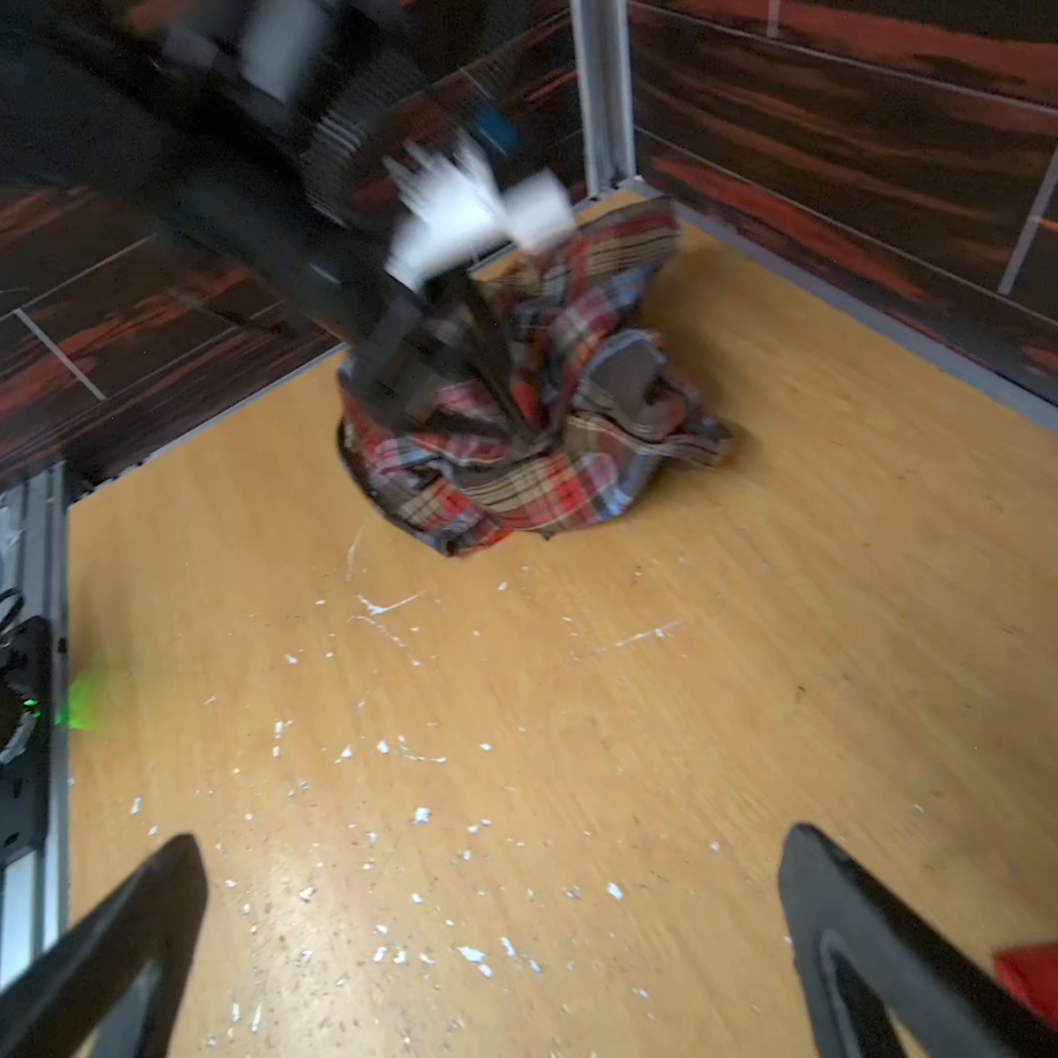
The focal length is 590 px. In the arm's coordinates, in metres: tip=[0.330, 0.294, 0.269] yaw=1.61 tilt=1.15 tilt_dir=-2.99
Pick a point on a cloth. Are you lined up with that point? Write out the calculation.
Cloth: at (611, 409)
Where the gripper would land if lowered straight down: (594, 963)
Gap right in the image: about 0.054 m
Gap up in the image: about 0.270 m
Image right, in the arm's axes = (cos(yaw), sin(yaw)) = (cos(1.61), sin(1.61)) = (-0.039, 0.999)
Image up, in the arm's axes = (-sin(yaw), cos(yaw)) = (-0.999, -0.039)
Move = gap right * image right + gap up * image up = 0.054 * (-0.039, 0.999) + 0.270 * (-0.999, -0.039) = (-0.272, 0.043) m
Target = tip + move = (0.330, 0.294) + (-0.272, 0.043) = (0.058, 0.337) m
Distance to move = sqrt((-0.272)^2 + 0.043^2) = 0.275 m
Lined up (within 0.02 m)? 0.275 >= 0.02, so no
